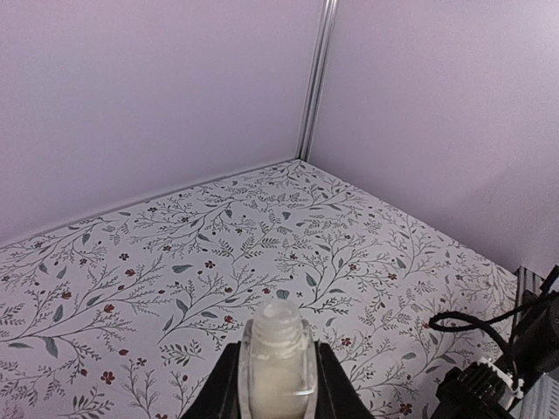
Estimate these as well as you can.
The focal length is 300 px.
The surface at (x=507, y=284) is farther from the camera than the surface at (x=427, y=381) by 19 centimeters.
The camera is separated from the surface at (x=500, y=372) by 16 centimeters.
The z-distance from the camera to the surface at (x=220, y=315) is 37 centimeters.
Comparing the surface at (x=483, y=251) with the surface at (x=305, y=44), the object at greater depth is the surface at (x=305, y=44).
The camera sees the surface at (x=195, y=275) at a depth of 43 centimeters.
distance from the surface at (x=500, y=372) to the surface at (x=305, y=44) is roughly 83 centimeters
distance from the surface at (x=195, y=275) to the surface at (x=220, y=315) is roughly 8 centimeters
